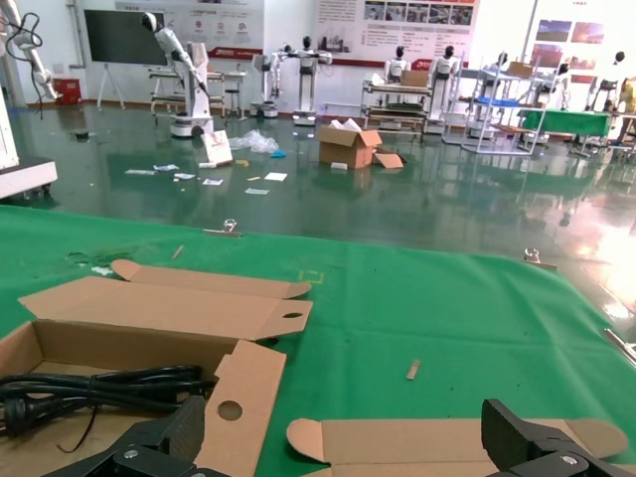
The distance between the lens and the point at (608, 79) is 4966 mm.
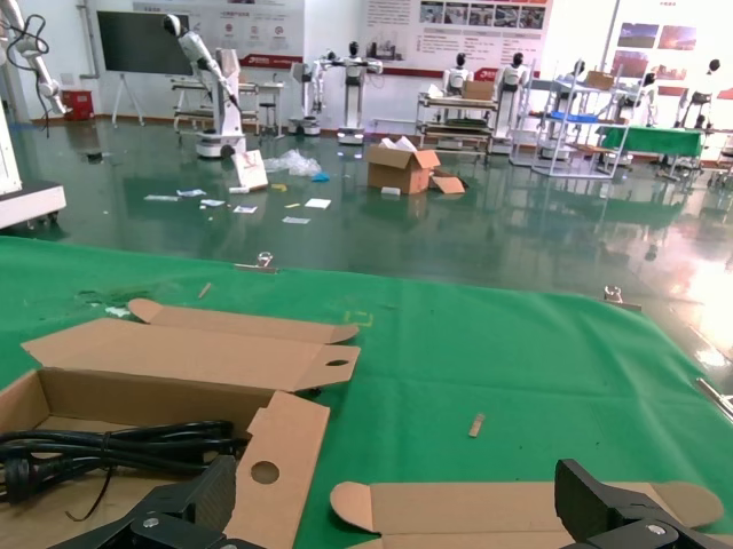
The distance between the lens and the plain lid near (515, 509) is 355 mm.
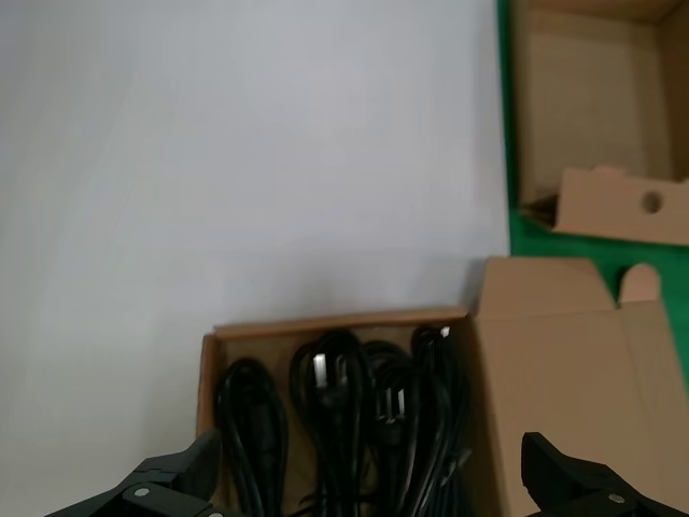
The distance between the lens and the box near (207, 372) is 278 mm.
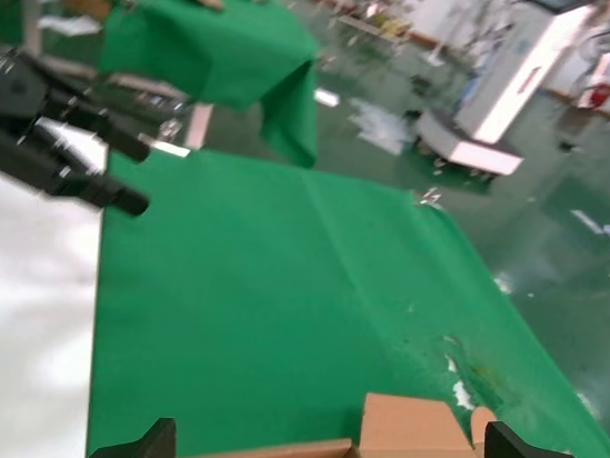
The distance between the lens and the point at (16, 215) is 436 mm.
